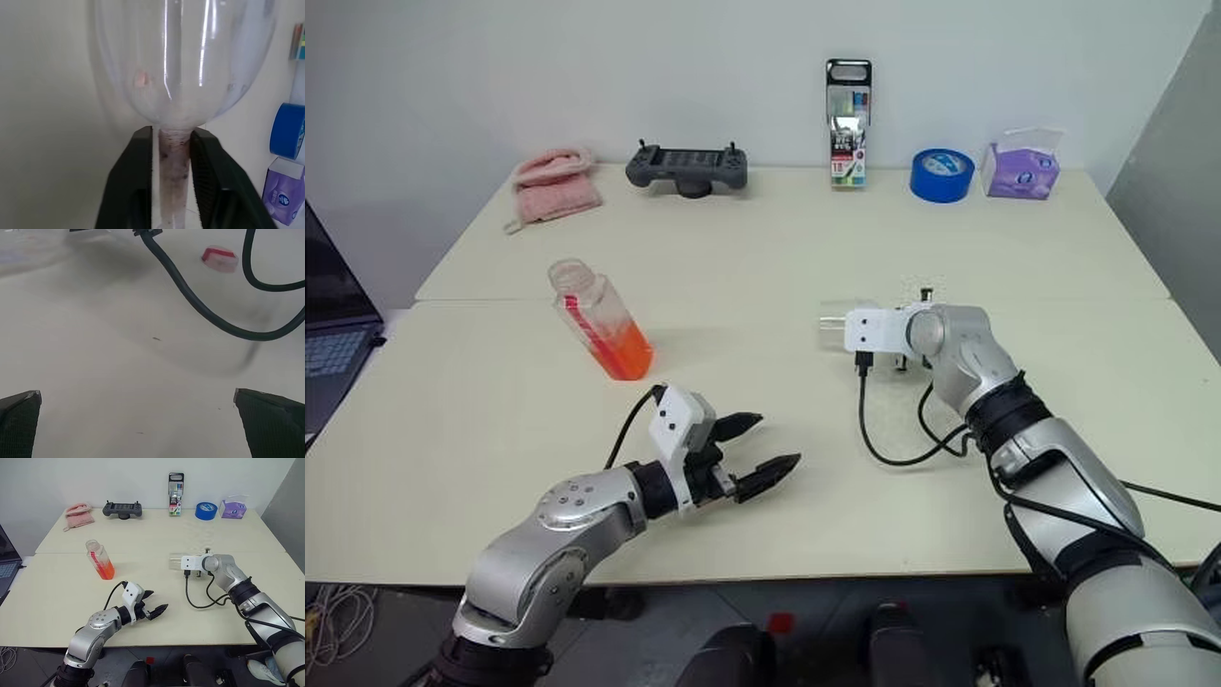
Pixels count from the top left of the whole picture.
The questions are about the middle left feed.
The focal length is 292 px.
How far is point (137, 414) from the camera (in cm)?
15.1
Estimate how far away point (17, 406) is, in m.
0.082
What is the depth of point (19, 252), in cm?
24.9
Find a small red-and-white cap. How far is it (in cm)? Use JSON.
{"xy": [219, 257], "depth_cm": 30.2}
